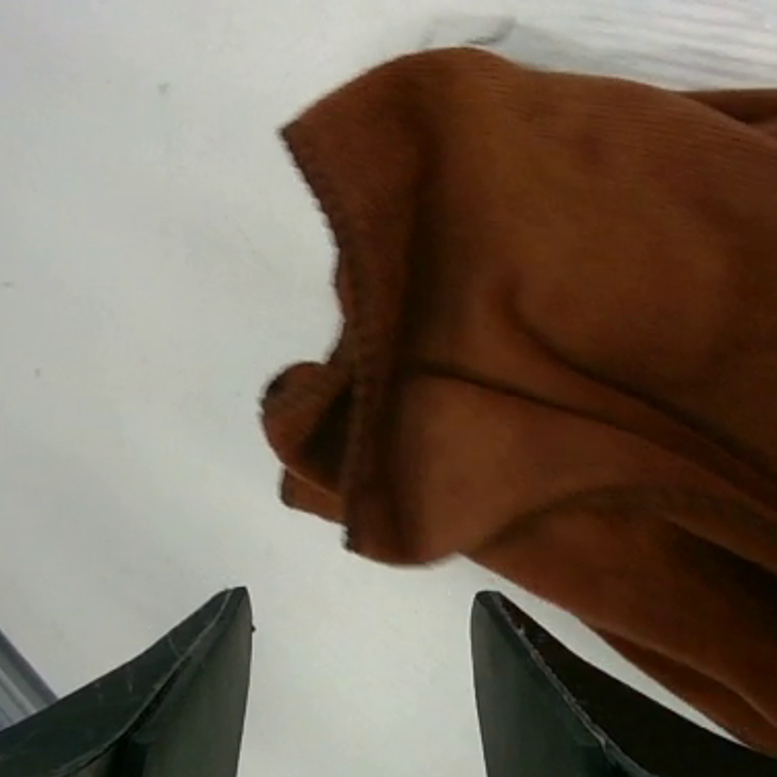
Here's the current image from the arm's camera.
Give the straight-line distance between the brown cloth at pixel <670, 362> and the tool tip. (in inches) That's about 3.6 in.
